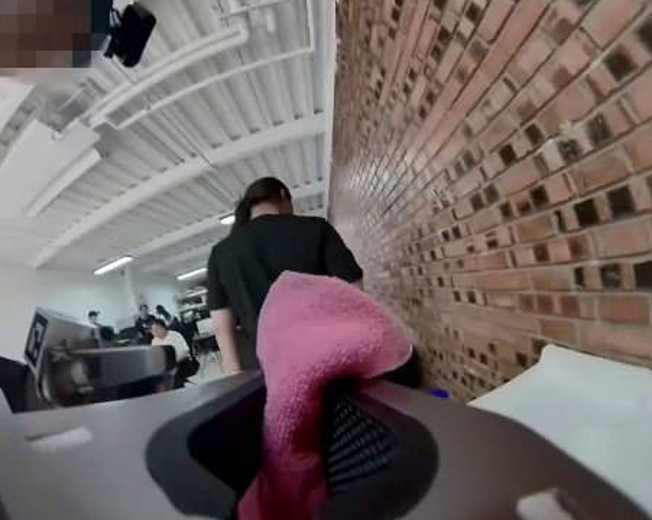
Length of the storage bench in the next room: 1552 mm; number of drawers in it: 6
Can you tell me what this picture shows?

A gripper holds a pink cloth in a large room with a brick wall and a white ceiling, while a person in a black T-shirt stands with their back to the camera and others are in the background.

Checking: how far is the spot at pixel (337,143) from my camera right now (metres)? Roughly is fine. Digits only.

1.90

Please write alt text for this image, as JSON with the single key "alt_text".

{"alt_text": "A gripper holding a pink cloth beside a brick wall, with a person in a black T-shirt seen from behind"}

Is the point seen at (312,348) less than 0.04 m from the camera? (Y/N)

N.

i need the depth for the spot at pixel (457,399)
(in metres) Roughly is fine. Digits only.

0.94

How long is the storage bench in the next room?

1552 mm

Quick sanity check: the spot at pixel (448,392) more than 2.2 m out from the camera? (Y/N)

N.

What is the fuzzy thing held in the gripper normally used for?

Wiping and cleaning surfaces

